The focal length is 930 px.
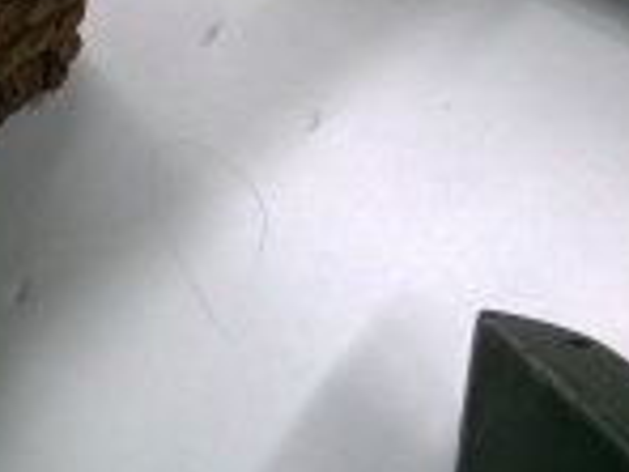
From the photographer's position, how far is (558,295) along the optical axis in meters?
0.13

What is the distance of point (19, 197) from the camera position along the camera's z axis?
12.0 centimetres

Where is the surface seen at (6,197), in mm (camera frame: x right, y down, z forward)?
(-41, -5, 120)

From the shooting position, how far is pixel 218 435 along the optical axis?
0.11 m

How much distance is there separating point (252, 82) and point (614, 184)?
52 millimetres

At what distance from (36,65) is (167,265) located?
33 mm

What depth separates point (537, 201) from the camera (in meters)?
0.14

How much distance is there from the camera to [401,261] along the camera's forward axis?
126 mm

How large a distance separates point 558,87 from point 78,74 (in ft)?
0.23

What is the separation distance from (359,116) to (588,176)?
0.106ft

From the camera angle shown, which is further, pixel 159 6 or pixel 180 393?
pixel 159 6

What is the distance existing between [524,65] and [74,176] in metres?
0.07

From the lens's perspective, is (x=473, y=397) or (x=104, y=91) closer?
(x=473, y=397)

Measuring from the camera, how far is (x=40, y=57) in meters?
0.12

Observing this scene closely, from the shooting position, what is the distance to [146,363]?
110mm

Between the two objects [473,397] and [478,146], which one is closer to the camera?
[473,397]

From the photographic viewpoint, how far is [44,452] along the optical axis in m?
0.10

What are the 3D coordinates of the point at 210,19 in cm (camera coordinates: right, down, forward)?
(-1.7, -3.4, 14.6)

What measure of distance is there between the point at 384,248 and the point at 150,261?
31mm

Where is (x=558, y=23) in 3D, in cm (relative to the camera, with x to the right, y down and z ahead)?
(3.6, -3.2, 15.8)

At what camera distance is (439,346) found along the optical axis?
12.0cm
